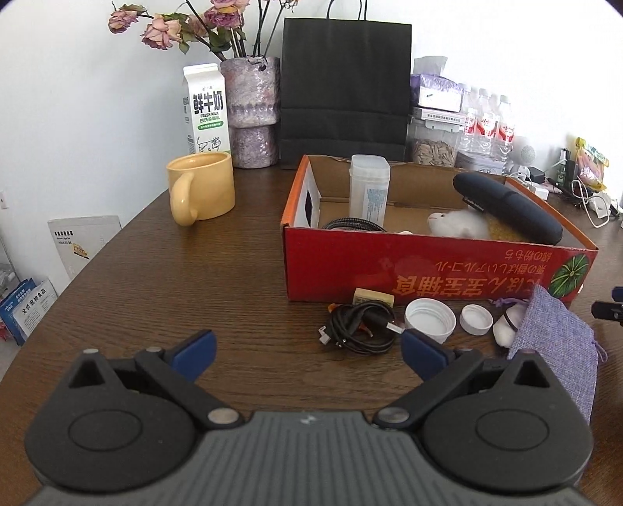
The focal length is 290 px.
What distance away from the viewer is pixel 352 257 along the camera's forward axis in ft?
0.702

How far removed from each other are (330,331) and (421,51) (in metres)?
0.670

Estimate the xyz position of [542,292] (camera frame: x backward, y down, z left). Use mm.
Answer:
(-204, 30, -217)

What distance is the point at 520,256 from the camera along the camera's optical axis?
201mm

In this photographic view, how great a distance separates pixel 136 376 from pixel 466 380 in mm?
103

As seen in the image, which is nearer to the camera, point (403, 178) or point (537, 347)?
point (537, 347)

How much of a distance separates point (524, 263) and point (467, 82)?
58.9 cm

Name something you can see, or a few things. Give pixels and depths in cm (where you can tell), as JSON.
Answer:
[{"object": "yellow mug", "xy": [201, 189], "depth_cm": 35.6}, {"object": "clear jar", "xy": [369, 191]}, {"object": "small yellow block", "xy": [373, 298], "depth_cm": 21.7}, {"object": "purple pouch", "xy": [553, 339], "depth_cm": 16.9}, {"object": "red cardboard box", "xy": [428, 273], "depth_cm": 21.7}, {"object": "coiled black cable", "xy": [358, 323]}]

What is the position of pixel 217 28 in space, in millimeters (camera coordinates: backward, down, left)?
(-405, -442, 177)

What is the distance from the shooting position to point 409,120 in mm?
515

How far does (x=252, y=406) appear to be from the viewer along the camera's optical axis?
16.4 centimetres

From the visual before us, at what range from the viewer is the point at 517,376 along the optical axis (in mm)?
69

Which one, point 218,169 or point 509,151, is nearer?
point 218,169

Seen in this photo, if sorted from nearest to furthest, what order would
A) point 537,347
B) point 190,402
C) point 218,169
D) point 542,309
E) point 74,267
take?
point 190,402, point 537,347, point 542,309, point 218,169, point 74,267

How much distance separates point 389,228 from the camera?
361 mm

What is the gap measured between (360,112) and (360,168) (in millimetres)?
288

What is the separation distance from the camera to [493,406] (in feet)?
0.175

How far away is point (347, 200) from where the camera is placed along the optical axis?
1.393 ft
